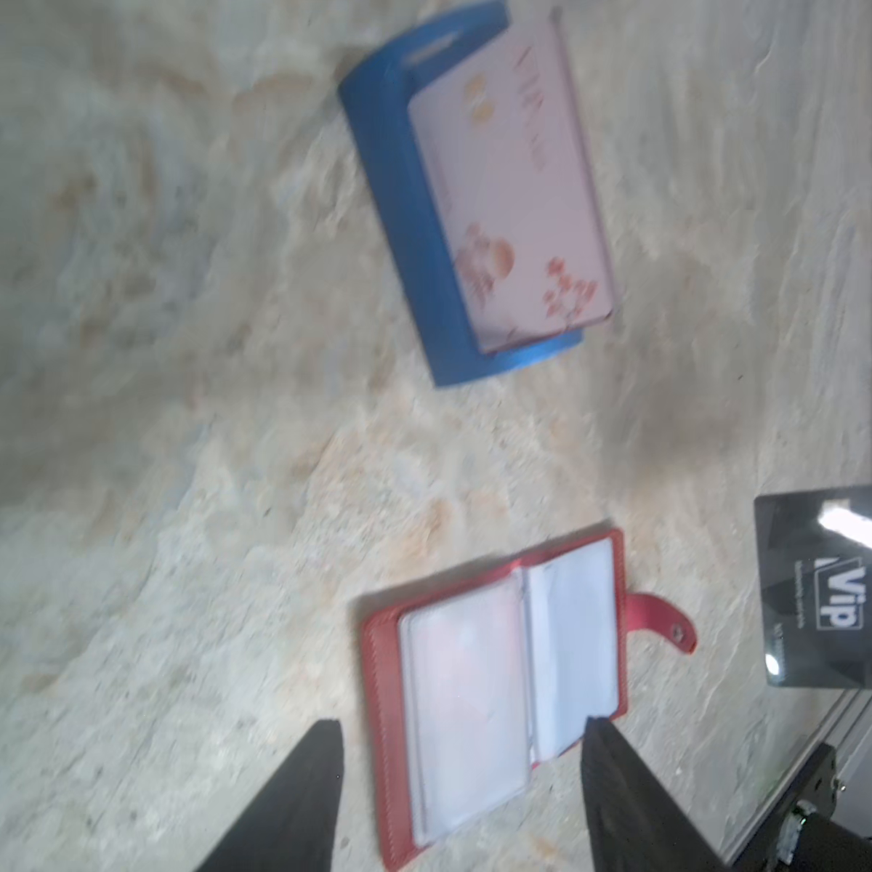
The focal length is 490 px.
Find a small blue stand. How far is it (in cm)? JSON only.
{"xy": [378, 89], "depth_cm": 16.2}
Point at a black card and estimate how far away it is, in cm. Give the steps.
Pixel: (843, 540)
Edge pixels: (839, 488), (852, 686)
Apparent span = √((852 - 839)² + (686 - 488)²) = 198 px
Actual span ≈ 8.6 cm
Distance = focal length × actual span / apparent span = 490 × 8.6 / 198 = 21.3 cm
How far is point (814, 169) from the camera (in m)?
0.404
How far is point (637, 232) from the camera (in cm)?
27.1
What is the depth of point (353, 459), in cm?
18.1
